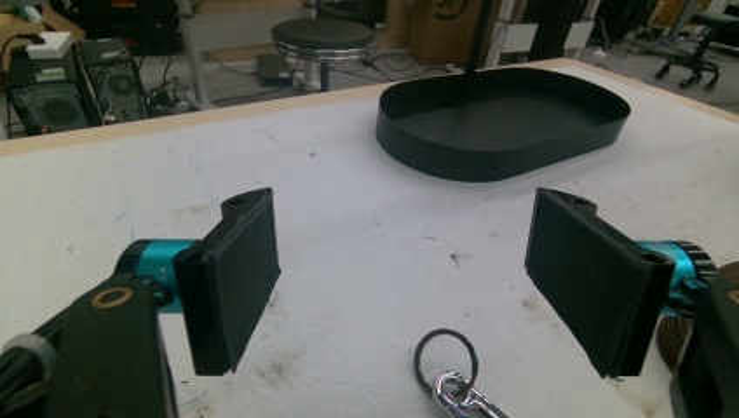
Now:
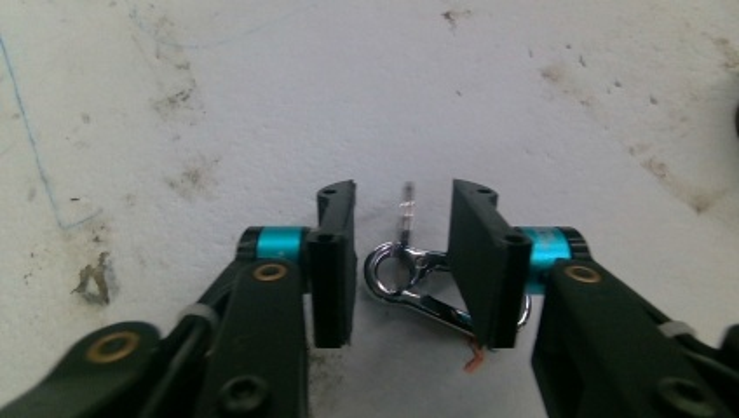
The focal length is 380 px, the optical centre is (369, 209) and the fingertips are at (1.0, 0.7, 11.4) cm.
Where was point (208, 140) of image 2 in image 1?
[288, 339]
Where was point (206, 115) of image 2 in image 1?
[287, 320]
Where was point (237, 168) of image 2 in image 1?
[312, 363]
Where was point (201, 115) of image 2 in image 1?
[283, 320]
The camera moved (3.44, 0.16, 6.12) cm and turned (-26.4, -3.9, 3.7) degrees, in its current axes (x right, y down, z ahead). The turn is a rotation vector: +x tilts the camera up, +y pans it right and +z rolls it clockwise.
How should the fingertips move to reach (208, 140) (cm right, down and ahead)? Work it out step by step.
Match in image 1: (288, 339)
Lens distortion: small
With the camera's turn undone = (288, 339) rotated by (26.4, 3.9, -3.7) degrees = (321, 162)
Disparity in x = 321 - 208 = 113 px
Pixels from centre = 321 - 369 = -48 px
Depth = (focal length · move right - pixels from centre · move ahead) / disparity = (380 · 3.44 - (-48) · 6.12) / 113 = (1307.2 - (-293.76)) / 113 = 1600.96 / 113 = 14.2 cm
Right of the camera = (x - centre x) · depth / focal length = (208 - 369) · 14.2 / 380 = -6.0 cm
Down from the camera = (y - centre y) · depth / focal length = (140 - 209) · 14.2 / 380 = -2.6 cm
Offset = (right, down, depth) - fingertips = (-6.0, -2.6, 14.2) - (1.0, 0.7, 11.4) = (-7.0, -3.3, 2.8) cm
Between the fingers? no
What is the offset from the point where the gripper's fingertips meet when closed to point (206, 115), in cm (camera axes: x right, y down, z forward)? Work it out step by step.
Match in image 1: (287, 320)
Lens distortion: small
With the camera's turn undone = (287, 320) rotated by (26.4, 3.9, -3.7) degrees = (317, 145)
Disparity in x = 317 - 206 = 111 px
Pixels from centre = 317 - 369 = -52 px
Depth = (focal length · move right - pixels from centre · move ahead) / disparity = (380 · 3.44 - (-52) · 6.12) / 111 = (1307.2 - (-318.24)) / 111 = 1625.44 / 111 = 14.6 cm
Right of the camera = (x - centre x) · depth / focal length = (206 - 369) · 14.6 / 380 = -6.3 cm
Down from the camera = (y - centre y) · depth / focal length = (115 - 209) · 14.6 / 380 = -3.6 cm
Offset = (right, down, depth) - fingertips = (-6.3, -3.6, 14.6) - (1.0, 0.7, 11.4) = (-7.3, -4.3, 3.2) cm
Between the fingers? no
